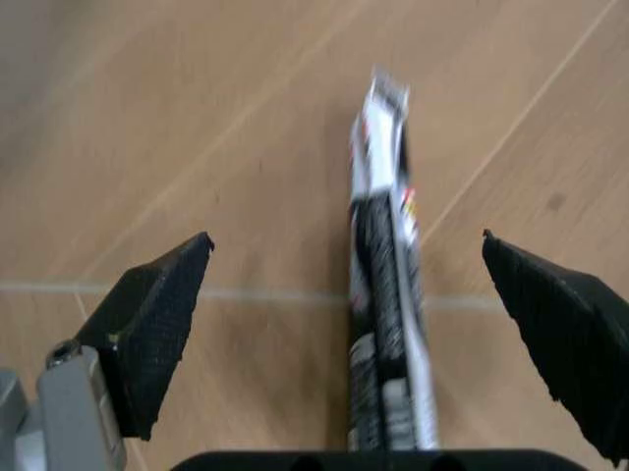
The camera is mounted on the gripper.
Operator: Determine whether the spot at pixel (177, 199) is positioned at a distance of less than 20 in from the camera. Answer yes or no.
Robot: yes
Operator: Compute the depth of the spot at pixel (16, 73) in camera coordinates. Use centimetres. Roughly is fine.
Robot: 29 cm
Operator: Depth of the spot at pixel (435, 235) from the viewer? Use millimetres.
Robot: 197 mm
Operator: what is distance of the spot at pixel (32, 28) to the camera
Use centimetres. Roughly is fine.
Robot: 31 cm
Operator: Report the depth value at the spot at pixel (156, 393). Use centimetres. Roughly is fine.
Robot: 8 cm
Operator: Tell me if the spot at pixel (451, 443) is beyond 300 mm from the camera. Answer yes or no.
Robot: no
